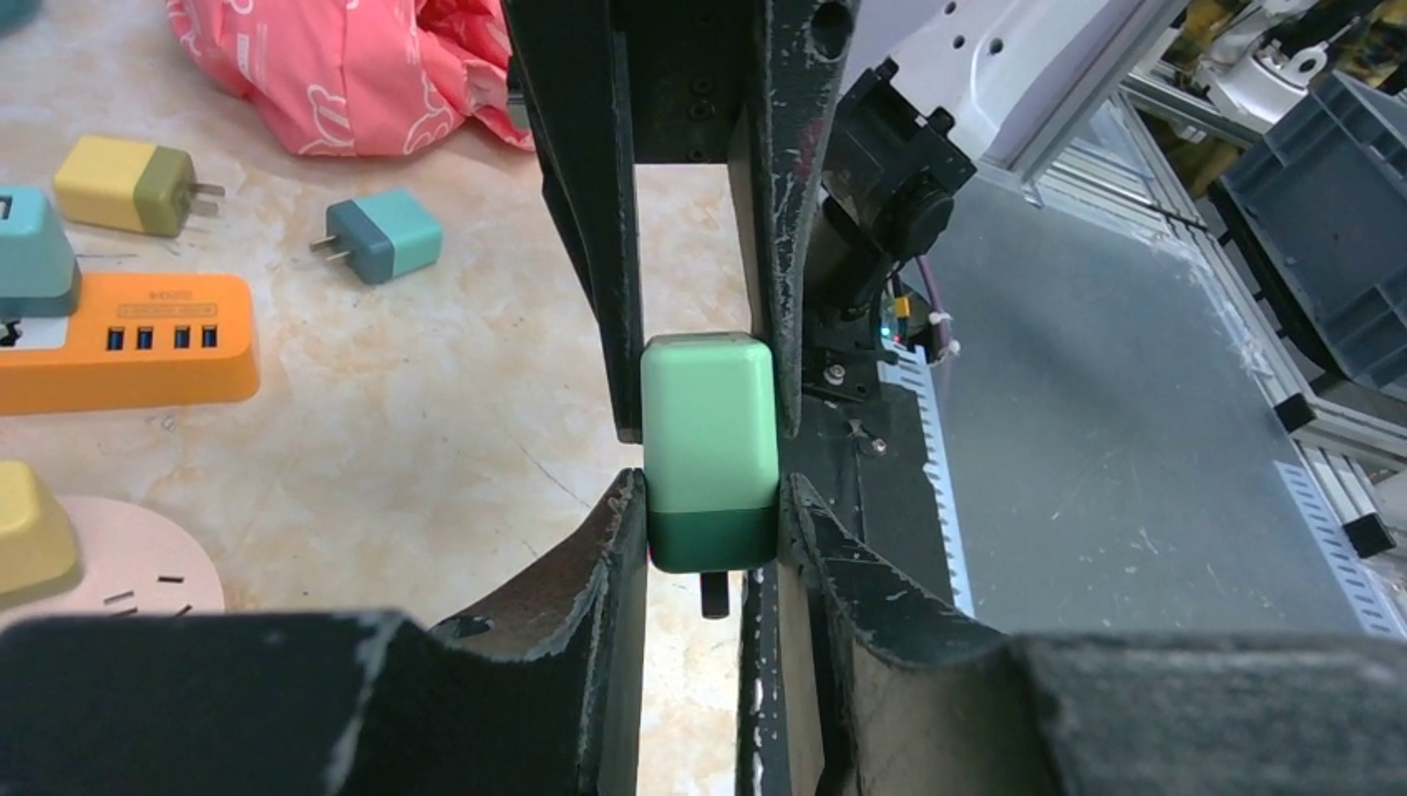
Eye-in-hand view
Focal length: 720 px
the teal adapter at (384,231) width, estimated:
6 cm
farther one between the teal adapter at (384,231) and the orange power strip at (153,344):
the teal adapter
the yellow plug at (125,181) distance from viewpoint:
33 cm
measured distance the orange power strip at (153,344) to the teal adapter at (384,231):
12 cm
